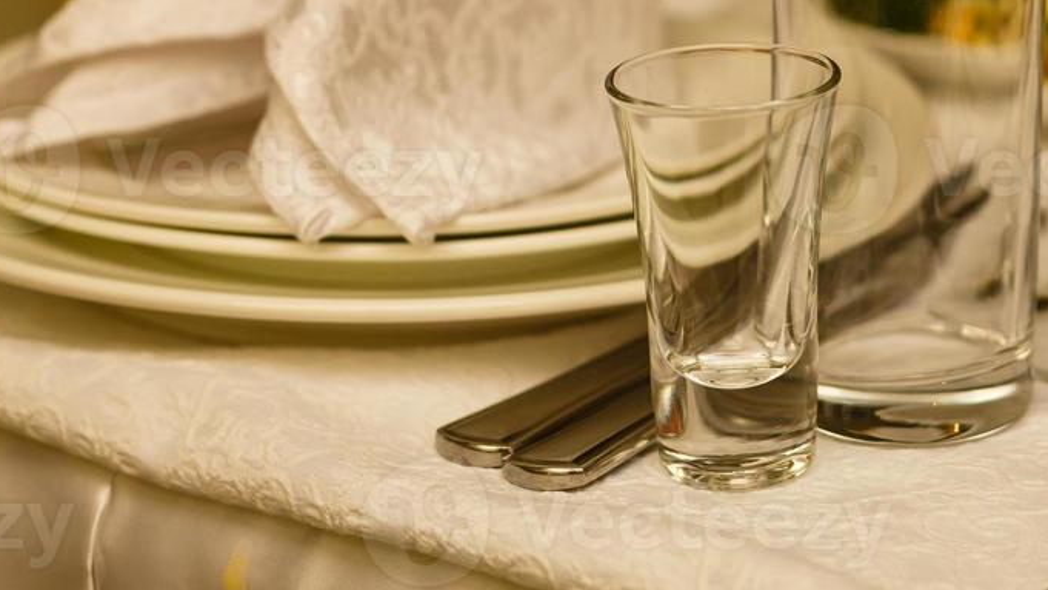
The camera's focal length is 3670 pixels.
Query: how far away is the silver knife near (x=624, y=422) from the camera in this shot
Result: 76.8cm.
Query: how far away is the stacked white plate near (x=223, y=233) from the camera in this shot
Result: 80.9cm.
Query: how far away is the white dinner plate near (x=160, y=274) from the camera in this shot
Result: 81.6cm.
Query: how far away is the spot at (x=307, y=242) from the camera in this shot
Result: 80.0cm.
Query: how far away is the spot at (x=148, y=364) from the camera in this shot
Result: 80.7cm.
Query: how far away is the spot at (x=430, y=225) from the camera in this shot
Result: 79.9cm.
